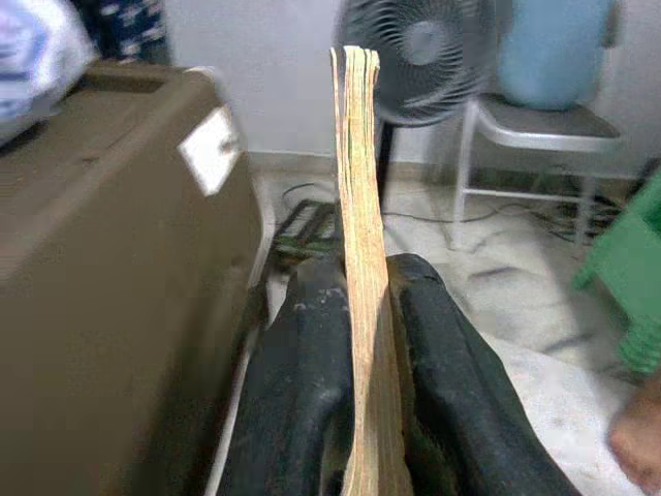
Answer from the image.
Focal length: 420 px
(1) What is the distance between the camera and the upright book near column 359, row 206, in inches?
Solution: Maybe 4.1 in.
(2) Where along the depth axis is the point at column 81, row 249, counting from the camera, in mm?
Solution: The depth is 233 mm.
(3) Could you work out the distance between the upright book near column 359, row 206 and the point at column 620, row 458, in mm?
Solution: approx 1001 mm
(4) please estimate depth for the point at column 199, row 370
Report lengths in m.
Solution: That's 0.330 m.
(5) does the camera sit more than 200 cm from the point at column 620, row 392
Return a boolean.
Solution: false
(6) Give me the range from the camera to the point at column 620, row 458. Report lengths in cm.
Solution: 82.4 cm.
